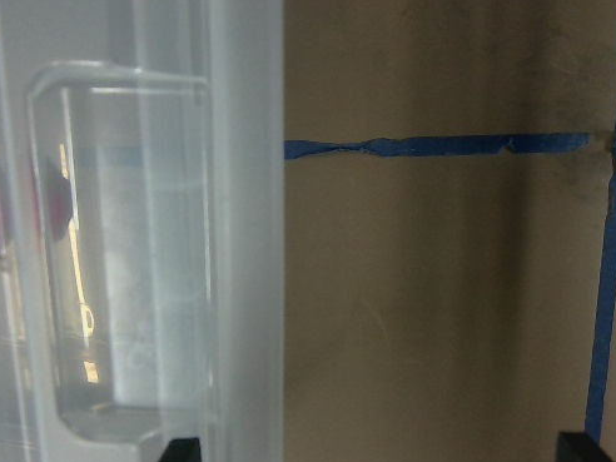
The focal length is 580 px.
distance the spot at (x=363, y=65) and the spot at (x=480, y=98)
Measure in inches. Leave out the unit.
2.5

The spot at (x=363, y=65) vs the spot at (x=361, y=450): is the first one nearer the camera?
Yes

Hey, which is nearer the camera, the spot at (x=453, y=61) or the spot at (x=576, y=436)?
spot at (x=576, y=436)

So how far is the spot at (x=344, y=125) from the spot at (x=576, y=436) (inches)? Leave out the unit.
7.9

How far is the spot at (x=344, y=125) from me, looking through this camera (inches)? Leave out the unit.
11.9

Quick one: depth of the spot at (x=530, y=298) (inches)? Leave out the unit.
12.6

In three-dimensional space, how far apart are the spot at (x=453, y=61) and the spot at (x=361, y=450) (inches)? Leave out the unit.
9.0

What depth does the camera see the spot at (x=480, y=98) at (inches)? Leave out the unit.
11.6

